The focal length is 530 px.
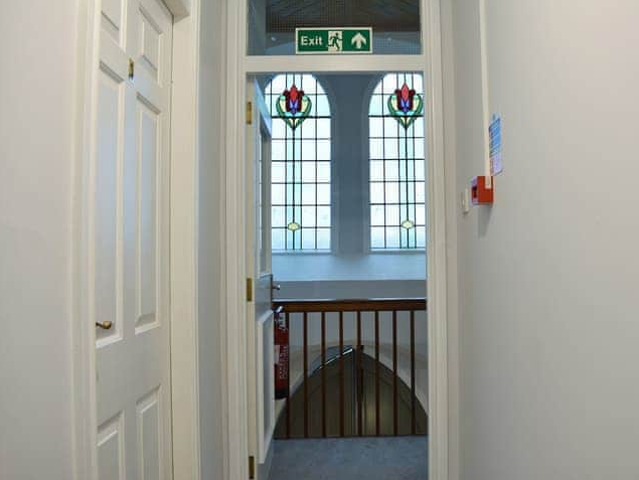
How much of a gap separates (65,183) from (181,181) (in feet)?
2.80

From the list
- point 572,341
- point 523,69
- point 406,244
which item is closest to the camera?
point 572,341

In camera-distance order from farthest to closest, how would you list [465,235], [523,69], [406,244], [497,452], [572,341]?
[406,244]
[465,235]
[497,452]
[523,69]
[572,341]

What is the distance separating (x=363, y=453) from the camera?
326cm

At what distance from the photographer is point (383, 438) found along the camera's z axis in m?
3.51

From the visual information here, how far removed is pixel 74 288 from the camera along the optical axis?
1.06 meters

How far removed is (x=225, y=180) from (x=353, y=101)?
14.6 feet

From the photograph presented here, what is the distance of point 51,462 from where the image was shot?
101cm

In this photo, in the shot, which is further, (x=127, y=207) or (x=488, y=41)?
(x=488, y=41)

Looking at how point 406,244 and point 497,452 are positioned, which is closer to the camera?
point 497,452

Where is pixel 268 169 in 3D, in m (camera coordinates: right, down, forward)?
(-0.30, -0.41, 3.09)

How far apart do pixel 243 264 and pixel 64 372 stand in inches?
54.2

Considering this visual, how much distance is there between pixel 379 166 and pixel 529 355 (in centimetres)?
533

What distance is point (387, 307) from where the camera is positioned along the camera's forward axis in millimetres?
3632

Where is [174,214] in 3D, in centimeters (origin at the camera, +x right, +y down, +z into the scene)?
(-52, -9, 188)

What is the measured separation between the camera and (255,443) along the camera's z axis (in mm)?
2435

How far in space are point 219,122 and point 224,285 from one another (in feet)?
2.38

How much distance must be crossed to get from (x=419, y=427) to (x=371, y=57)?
17.3 feet

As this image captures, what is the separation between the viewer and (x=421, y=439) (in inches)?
137

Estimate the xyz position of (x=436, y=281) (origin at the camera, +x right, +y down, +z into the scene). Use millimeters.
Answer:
(521, 184, 2361)

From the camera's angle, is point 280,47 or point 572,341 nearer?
point 572,341

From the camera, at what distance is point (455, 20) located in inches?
90.4

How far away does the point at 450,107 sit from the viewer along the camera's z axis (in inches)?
92.9
